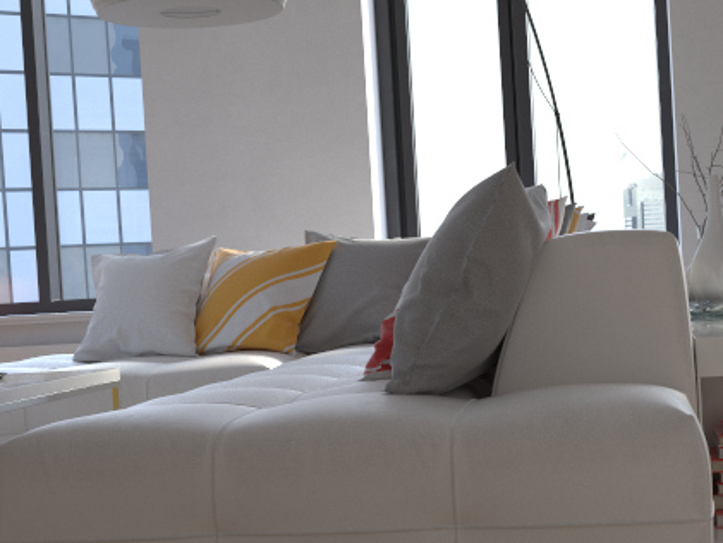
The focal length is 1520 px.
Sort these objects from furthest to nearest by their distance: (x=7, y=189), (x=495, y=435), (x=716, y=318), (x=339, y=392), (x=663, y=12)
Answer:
(x=7, y=189) > (x=663, y=12) > (x=716, y=318) > (x=339, y=392) > (x=495, y=435)

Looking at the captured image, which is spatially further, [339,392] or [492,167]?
[492,167]

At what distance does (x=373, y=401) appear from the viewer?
8.92 feet

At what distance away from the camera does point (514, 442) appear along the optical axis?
2502 millimetres

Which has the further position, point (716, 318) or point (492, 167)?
point (492, 167)

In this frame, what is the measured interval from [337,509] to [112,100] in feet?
16.5

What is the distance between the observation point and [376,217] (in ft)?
21.9

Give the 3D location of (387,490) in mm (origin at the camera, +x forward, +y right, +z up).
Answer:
(2532, 43, -366)

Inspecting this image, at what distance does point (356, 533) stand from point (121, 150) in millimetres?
4984

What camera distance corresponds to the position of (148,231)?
7.26m

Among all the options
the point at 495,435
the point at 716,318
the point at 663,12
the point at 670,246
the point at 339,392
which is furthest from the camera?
the point at 663,12

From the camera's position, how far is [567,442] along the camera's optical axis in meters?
2.48

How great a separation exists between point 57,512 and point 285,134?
4.16 meters

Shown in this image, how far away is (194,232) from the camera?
6.74m

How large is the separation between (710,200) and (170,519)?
2166mm

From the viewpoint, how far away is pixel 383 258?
17.9 feet

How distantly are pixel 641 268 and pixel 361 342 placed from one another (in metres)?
2.50

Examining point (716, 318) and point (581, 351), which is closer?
point (581, 351)

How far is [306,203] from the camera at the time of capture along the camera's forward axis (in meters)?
6.64

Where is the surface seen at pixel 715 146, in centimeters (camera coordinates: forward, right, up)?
(633, 148, 52)

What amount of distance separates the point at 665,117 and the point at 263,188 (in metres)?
1.79

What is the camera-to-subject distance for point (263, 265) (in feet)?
18.0

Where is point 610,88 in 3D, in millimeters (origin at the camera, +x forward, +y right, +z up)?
(6868, 1123, 823)
